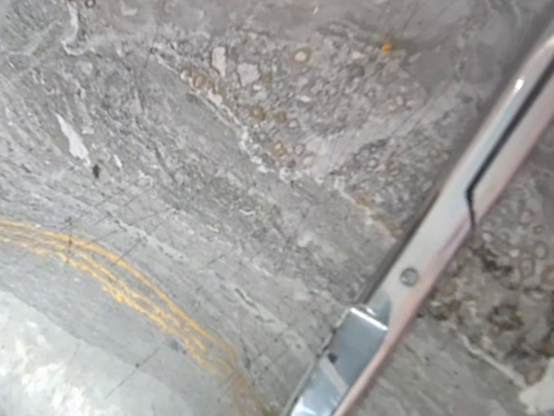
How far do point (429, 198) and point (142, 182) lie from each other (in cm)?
6.2

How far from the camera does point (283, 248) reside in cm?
11.7

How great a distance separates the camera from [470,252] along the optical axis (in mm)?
117

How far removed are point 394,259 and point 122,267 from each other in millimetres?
59

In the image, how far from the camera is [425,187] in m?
0.118

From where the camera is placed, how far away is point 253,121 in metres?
0.119

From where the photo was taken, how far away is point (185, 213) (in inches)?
4.63

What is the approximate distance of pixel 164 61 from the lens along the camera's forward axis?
0.121 m

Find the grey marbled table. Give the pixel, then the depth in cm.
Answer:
[43, 224], 11.7 cm

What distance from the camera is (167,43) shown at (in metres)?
0.121

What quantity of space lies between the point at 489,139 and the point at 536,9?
0.027 metres

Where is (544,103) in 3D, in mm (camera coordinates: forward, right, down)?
(120, 53, -20)

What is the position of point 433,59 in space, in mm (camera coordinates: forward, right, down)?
(121, 32, -29)

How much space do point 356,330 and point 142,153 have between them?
5.9 centimetres

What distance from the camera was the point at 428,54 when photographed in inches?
4.76
